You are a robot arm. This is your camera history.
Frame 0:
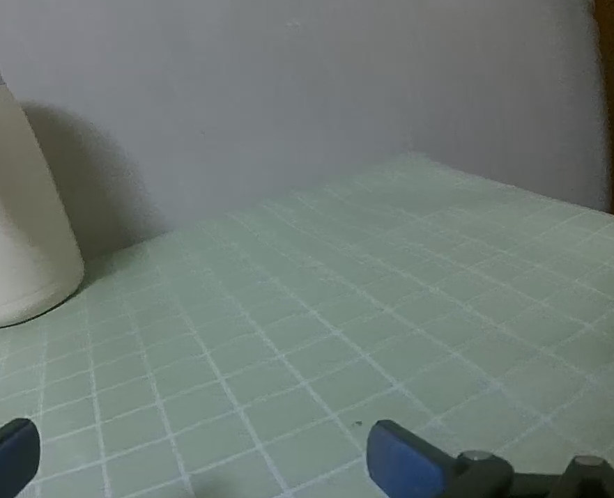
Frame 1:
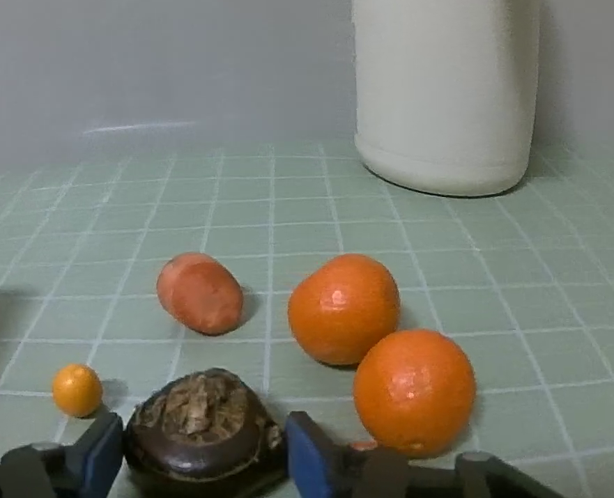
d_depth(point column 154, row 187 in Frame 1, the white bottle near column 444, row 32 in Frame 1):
7 cm.
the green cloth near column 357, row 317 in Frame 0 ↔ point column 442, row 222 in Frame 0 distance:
16 cm.
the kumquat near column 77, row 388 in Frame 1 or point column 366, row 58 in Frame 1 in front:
The kumquat near column 77, row 388 in Frame 1.
